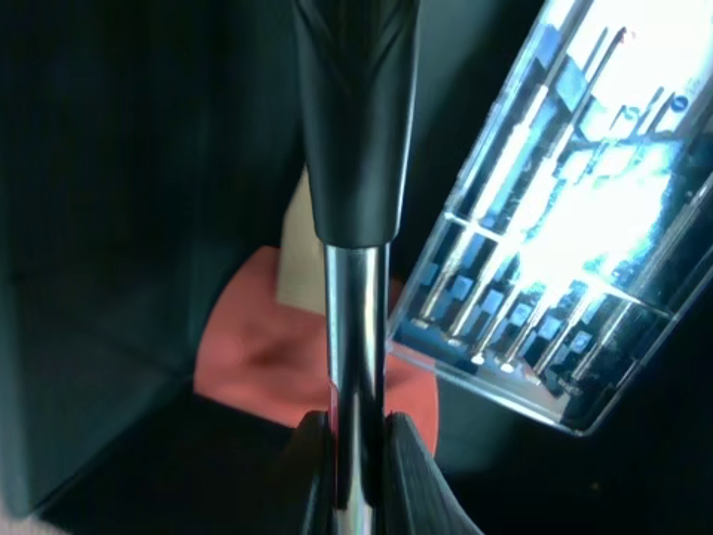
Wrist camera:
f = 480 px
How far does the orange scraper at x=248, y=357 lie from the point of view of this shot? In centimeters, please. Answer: 17.9
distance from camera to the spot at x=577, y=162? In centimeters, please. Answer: 12.9
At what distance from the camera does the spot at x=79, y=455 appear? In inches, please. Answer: 6.0
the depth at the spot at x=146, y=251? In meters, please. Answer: 0.156
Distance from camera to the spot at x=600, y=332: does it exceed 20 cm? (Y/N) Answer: N.
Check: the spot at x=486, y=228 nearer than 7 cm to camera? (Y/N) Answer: N.
